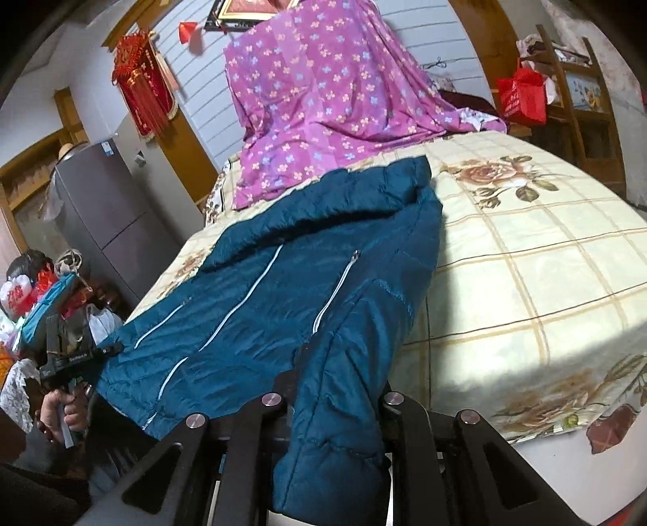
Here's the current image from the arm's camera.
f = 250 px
Give me the range from the camera to the point at (377, 138). Use centimetres.
=> 101.6 cm or so.
Is the purple flowered cloth at pixel (324, 101) located more distant from the camera compared to the point at (505, 232)? Write 1 for yes and 0 for no.
=> 1
What's the distance from my viewpoint to the point at (315, 408)? Use centimetres.
=> Approximately 7.1 cm.
how far away is the point at (219, 148) from the camera in this shot
Use centimetres.
=> Roughly 135.1 cm.
i need the depth for the point at (142, 227)
Use centimetres.
=> Close to 136.1 cm.
At what distance from the camera does the point at (523, 238) appear? Use centimetres.
=> That's 23.3 cm.
Could you check if the point at (189, 204) is closer to the camera than 77 cm? Write 1 for yes and 0 for no.
=> 0
